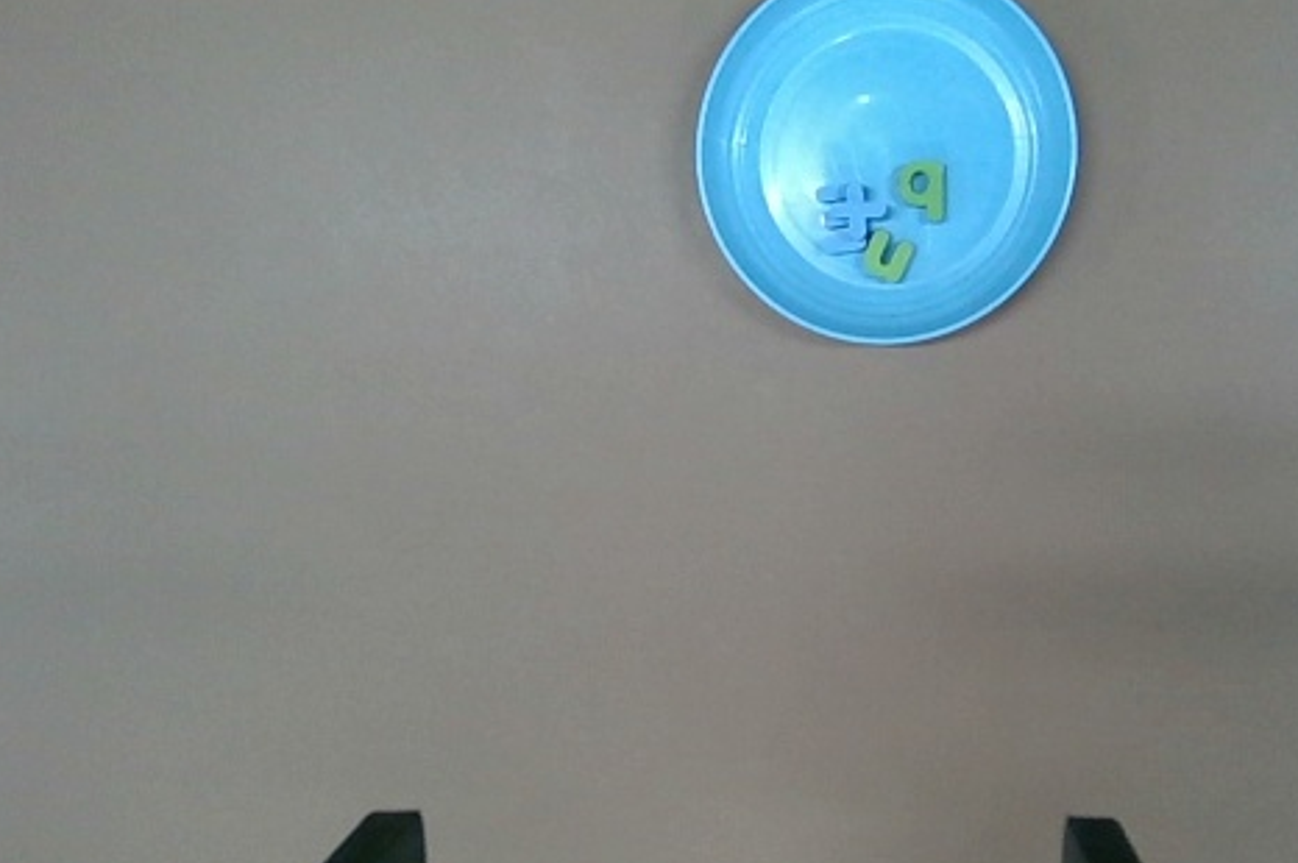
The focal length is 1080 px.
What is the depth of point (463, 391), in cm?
62.2
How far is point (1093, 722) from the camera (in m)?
0.628
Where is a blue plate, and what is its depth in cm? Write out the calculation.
Pixel: (887, 126)
Opposite edges: (697, 150), (1076, 150)
Apparent size = 1076 − 697 = 379 px
Actual size ≈ 19.9 cm
Distance = focal length × actual size / apparent size = 1080 × 19.9 / 379 = 56.7 cm
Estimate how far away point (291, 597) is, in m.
0.649
